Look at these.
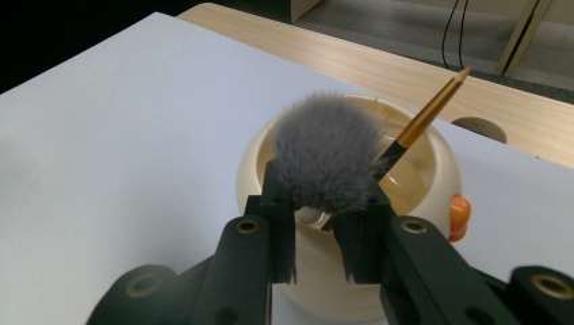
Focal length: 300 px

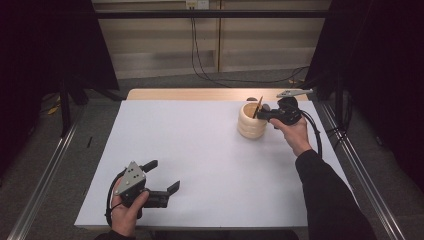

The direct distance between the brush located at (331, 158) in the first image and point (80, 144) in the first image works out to 0.346 meters.
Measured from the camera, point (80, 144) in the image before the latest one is 0.324 meters away.
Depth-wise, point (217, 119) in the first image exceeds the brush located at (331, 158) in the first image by 0.240 meters.
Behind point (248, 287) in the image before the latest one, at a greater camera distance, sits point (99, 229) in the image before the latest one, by 0.197 meters.
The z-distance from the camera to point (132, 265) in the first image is 0.221 meters.
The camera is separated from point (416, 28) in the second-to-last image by 1.540 meters.
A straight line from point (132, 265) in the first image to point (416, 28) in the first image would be 1.727 meters long.
